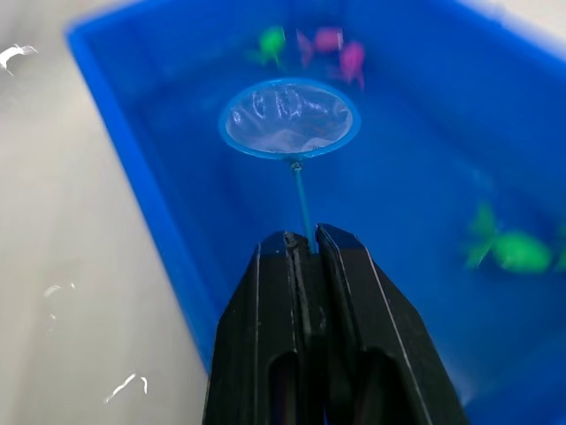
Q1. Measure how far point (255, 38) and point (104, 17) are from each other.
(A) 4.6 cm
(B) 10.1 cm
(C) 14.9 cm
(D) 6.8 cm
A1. B

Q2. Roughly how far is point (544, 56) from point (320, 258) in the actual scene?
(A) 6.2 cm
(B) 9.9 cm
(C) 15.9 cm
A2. C

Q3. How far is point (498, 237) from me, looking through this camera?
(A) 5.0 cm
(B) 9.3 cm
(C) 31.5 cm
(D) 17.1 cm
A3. D

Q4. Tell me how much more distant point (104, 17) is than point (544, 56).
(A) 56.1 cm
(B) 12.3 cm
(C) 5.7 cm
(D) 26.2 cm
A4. C

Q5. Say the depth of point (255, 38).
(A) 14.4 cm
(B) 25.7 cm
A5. B

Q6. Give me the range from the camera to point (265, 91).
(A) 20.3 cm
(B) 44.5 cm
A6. A

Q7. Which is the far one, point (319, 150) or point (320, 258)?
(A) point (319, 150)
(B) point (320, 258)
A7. A

